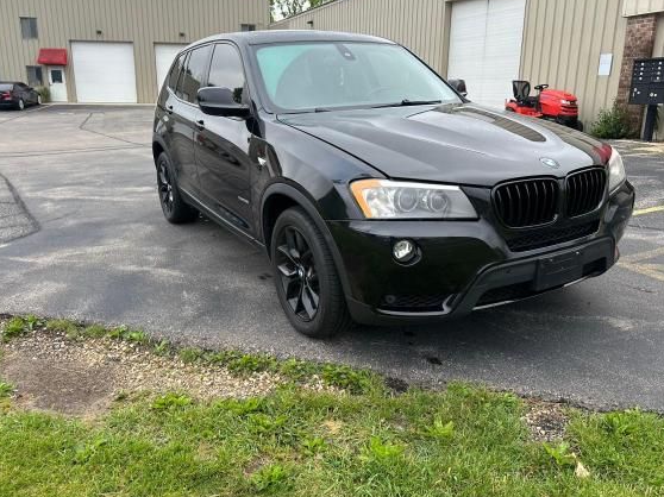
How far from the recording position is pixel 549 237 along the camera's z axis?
117 inches

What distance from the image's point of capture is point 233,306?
401 centimetres

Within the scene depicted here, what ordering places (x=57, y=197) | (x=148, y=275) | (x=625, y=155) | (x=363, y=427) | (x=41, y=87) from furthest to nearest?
(x=41, y=87), (x=625, y=155), (x=57, y=197), (x=148, y=275), (x=363, y=427)

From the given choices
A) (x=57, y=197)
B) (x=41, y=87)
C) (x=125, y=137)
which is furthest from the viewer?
(x=41, y=87)

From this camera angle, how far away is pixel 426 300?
2854 mm

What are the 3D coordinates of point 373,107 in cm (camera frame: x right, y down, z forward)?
(27, -94, 390)

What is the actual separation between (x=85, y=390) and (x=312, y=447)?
1.27 metres

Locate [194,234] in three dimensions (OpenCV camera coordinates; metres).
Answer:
(-1.36, -0.14, 5.81)

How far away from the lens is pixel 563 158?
306 cm

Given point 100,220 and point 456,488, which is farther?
point 100,220

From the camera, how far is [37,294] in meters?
4.27

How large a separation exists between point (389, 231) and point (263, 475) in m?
1.18

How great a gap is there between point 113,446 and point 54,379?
852 millimetres

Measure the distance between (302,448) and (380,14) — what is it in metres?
23.9

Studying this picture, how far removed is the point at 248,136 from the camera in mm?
3778

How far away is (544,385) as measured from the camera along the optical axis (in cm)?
293

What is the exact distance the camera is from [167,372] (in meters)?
3.13

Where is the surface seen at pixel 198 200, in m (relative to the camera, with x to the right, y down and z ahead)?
(-1.14, -0.41, 4.99)

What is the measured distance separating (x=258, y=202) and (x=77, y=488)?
194cm

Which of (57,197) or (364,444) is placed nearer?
(364,444)

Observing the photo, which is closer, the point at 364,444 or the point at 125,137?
the point at 364,444

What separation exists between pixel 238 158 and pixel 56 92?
38.5 meters

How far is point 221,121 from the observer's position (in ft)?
13.8
